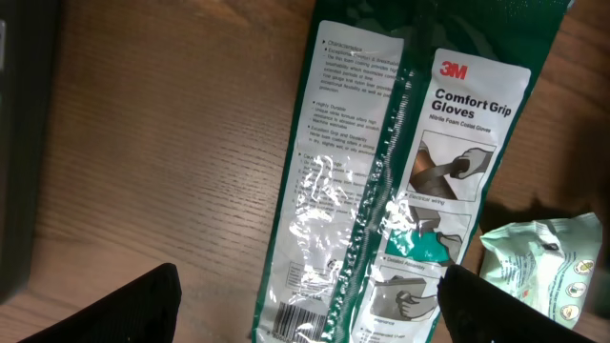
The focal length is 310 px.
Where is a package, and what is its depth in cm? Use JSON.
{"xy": [422, 67], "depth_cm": 17.7}
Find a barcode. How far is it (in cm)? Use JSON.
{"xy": [299, 324], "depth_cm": 22.8}
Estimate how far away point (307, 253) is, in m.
0.213
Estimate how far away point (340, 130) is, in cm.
18.9
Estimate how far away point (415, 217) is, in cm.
19.8
